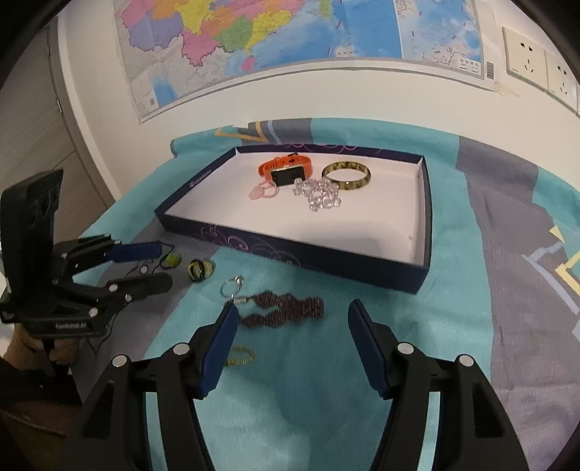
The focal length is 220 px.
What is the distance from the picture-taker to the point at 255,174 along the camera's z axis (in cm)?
31.2

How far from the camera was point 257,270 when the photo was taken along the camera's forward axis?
0.188 m

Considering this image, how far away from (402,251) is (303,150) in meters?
0.207

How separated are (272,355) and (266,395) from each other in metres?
0.028

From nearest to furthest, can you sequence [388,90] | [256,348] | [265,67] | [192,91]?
[256,348], [388,90], [265,67], [192,91]

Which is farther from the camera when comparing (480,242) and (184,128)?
(184,128)

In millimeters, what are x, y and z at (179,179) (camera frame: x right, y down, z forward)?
(-220, -140, 383)

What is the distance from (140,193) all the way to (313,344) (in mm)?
464

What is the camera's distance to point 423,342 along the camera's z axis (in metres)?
0.118

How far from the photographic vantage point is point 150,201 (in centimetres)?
34.3

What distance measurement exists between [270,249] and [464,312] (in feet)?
0.530

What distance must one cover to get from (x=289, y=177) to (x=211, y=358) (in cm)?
23.2

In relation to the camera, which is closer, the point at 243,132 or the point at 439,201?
the point at 439,201

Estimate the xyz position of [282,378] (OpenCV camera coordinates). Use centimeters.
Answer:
(-0.6, 8.0, 12.3)

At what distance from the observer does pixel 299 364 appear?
127 mm

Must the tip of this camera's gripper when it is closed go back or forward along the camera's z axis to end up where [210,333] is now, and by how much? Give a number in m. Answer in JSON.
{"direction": "back", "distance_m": 0.042}

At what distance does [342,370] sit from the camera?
11.9 cm

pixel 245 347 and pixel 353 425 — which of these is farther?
pixel 245 347

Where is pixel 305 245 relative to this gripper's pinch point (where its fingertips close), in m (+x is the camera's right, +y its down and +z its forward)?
(0.009, -0.040, 0.027)

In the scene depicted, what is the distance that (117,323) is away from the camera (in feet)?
0.554

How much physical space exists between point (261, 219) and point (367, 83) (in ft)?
0.914

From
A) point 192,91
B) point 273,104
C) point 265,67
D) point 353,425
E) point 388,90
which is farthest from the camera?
point 192,91

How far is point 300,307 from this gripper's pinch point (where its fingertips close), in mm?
27

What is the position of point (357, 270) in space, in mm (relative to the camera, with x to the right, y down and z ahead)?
(47, 14, 151)

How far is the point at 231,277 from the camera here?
18.8 centimetres

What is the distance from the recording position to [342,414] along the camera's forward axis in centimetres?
10.0

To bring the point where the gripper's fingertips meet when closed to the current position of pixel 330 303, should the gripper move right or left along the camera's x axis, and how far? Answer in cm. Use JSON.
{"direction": "right", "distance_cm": 2.7}
